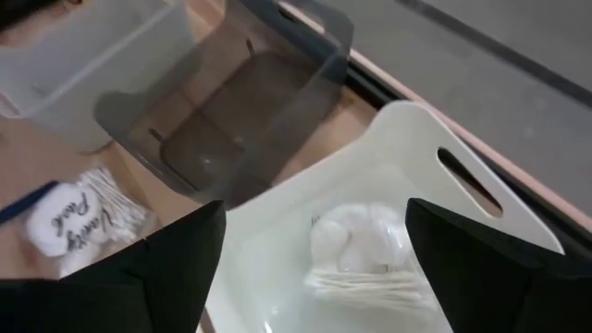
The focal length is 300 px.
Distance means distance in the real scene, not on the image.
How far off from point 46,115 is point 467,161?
1.087 feet

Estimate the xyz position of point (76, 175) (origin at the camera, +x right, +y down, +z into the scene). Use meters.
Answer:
(-0.227, 0.010, 0.311)

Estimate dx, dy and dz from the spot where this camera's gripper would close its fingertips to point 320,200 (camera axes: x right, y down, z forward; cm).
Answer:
(1.2, 1.1, 14.9)

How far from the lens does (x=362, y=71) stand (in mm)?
298

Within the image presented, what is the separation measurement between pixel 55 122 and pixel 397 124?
291mm

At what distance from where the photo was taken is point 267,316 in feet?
0.72

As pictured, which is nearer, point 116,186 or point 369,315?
point 369,315

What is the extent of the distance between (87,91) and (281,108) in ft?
0.59

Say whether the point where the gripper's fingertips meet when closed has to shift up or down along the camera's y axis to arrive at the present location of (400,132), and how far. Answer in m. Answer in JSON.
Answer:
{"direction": "up", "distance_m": 0.042}

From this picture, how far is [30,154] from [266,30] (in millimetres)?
295

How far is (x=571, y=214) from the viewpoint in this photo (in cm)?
22.9

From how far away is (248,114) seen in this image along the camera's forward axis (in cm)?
31.7

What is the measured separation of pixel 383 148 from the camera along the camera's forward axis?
0.24m

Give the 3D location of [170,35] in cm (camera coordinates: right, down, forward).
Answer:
(-12.4, -13.0, 30.1)

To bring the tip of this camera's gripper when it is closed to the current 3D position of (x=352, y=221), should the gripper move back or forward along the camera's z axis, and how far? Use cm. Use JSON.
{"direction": "forward", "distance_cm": 11.4}

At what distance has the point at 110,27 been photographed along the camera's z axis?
0.38m

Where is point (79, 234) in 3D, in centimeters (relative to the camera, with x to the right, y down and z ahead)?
(-18.5, 5.9, 25.6)

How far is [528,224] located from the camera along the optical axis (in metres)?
0.17

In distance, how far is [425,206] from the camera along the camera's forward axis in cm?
9.7

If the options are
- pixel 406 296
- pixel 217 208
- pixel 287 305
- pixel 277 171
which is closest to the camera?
pixel 217 208

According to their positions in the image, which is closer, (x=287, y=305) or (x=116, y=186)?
(x=287, y=305)

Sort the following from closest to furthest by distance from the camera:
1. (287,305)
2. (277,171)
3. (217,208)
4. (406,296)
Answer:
(217,208)
(406,296)
(287,305)
(277,171)

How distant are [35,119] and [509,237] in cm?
33.2

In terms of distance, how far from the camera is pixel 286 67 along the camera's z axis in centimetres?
33.9

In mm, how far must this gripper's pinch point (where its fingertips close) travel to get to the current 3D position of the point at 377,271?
117

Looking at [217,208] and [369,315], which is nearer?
[217,208]

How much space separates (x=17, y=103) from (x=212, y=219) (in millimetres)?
343
